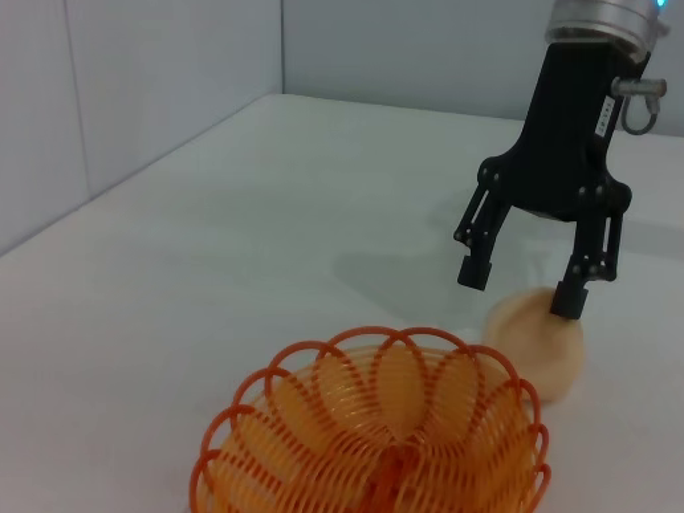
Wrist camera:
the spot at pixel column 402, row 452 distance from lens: 37.1 centimetres
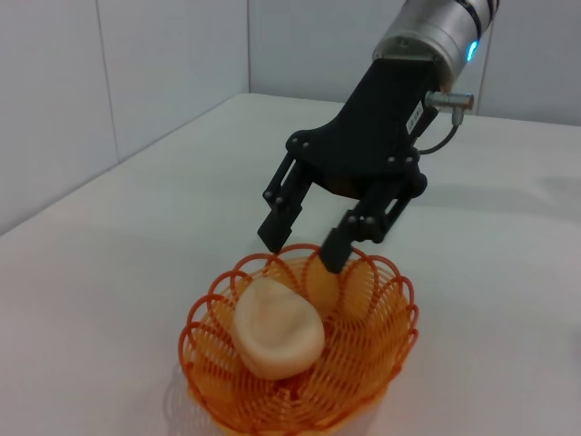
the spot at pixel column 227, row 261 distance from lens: 47.6 centimetres
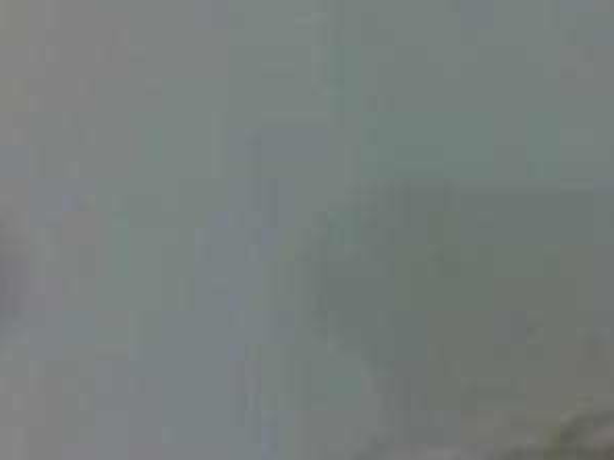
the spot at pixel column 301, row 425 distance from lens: 22.7 centimetres
